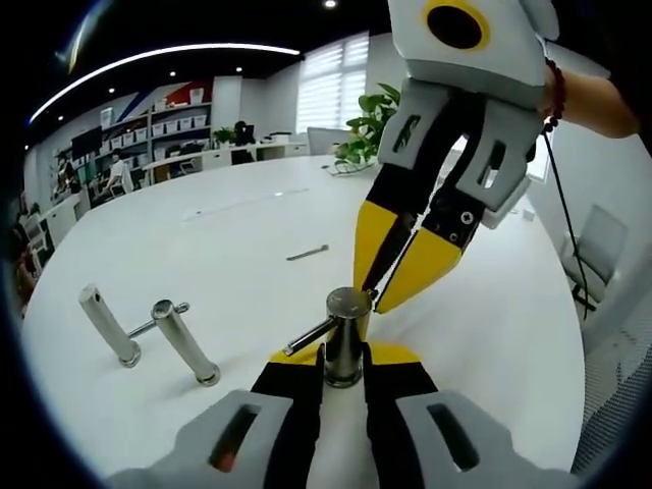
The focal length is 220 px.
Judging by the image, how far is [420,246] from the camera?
0.087m

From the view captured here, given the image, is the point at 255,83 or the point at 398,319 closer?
the point at 398,319

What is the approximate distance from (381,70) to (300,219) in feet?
10.156

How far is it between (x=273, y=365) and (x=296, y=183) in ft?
1.662

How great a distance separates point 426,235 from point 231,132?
3.571 metres

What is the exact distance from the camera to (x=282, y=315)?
0.526 ft

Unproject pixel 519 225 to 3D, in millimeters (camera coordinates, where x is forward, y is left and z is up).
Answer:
(427, -482, 60)

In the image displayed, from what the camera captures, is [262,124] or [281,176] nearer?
[281,176]

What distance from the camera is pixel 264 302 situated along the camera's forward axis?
171mm

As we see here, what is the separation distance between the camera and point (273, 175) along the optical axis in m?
0.624

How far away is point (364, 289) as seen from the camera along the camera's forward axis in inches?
4.09

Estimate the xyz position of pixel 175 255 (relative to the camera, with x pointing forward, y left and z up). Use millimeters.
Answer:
(215, 206, -9)

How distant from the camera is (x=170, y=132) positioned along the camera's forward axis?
3156 millimetres

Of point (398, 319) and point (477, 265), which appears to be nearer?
point (398, 319)

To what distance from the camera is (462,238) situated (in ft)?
0.258

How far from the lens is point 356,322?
0.089 metres

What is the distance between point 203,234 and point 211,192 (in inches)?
10.39

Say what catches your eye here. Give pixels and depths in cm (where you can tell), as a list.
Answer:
- thin cotter pin [305,335]
- loose cotter pin [305,252]: 24.5 cm
- upright metal pin [346,335]: 9.3 cm
